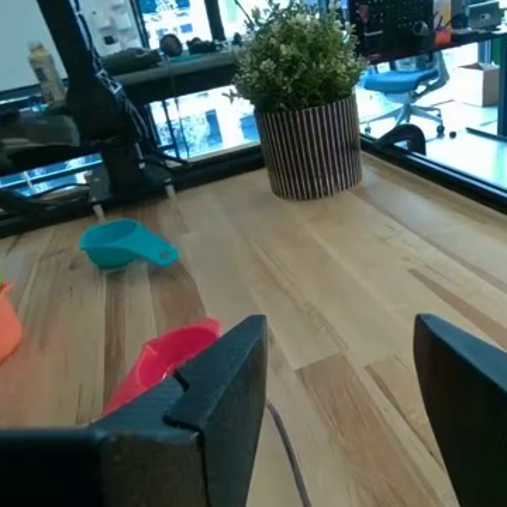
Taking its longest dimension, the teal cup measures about 10.1 centimetres.
